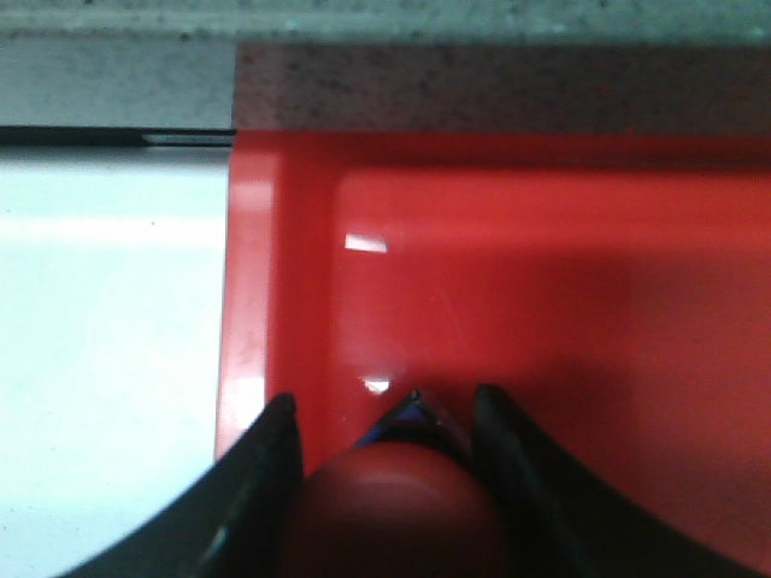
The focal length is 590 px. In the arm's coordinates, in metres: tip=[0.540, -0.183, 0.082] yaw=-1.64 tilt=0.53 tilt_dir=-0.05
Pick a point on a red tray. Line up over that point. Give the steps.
Red tray: at (587, 273)
Spot straight below the gripper: (396, 437)
Gap right in the image: about 0.056 m
Gap up in the image: about 0.040 m
Image right, in the arm's axes = (cos(yaw), sin(yaw)) = (cos(-1.64), sin(-1.64)) = (-0.069, -0.998)
Image up, in the arm's axes = (-sin(yaw), cos(yaw)) = (0.998, -0.069)
Move = gap right * image right + gap up * image up = 0.056 * (-0.069, -0.998) + 0.040 * (0.998, -0.069) = (0.036, -0.059) m
New position = tip + move = (0.540, -0.183) + (0.036, -0.059) = (0.576, -0.242) m
Length of the move = sqrt(0.036^2 + (-0.059)^2) = 0.069 m
Lined up before the move (within 0.02 m)? 0.069 >= 0.02, so no
